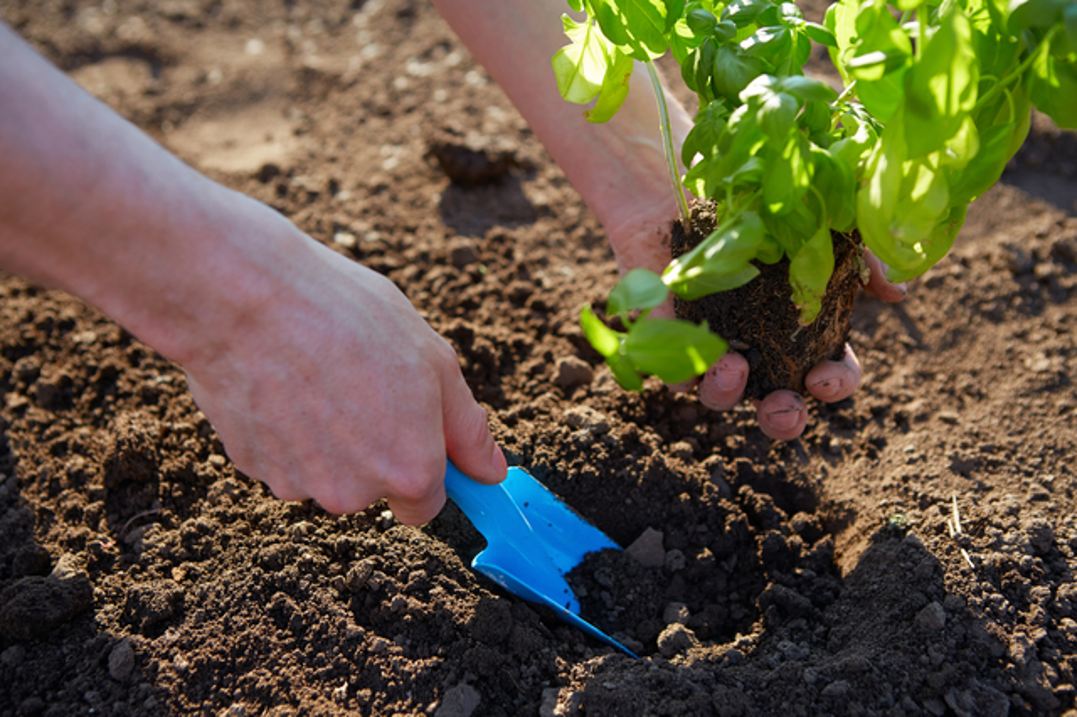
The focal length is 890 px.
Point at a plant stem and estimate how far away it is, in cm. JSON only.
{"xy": [670, 147], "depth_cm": 39.2}
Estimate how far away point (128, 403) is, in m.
0.50
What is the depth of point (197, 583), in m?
0.41
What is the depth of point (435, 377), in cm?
34.6
